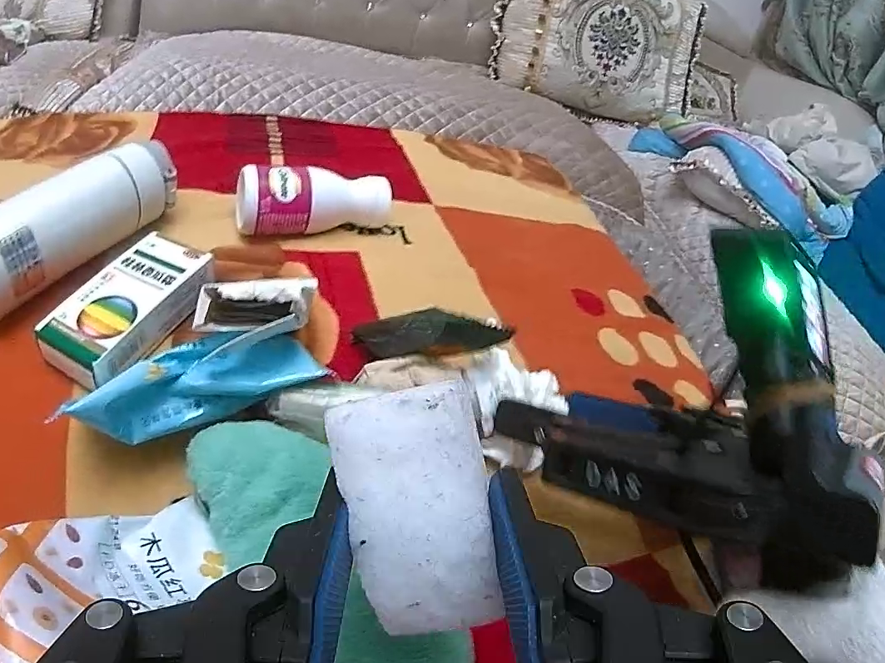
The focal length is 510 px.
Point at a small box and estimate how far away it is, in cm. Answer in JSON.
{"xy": [145, 293], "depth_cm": 24.4}
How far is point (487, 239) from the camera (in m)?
0.41
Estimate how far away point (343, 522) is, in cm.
9.9
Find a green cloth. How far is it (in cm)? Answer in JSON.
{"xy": [261, 477], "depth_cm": 16.6}
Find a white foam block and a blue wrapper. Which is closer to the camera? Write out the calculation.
White foam block: pixel (409, 465), depth ≈ 10.1 cm
Blue wrapper: pixel (186, 386), depth ≈ 18.7 cm
Compare the depths: 10.1 < 18.7
Answer: white foam block
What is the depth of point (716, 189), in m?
1.00
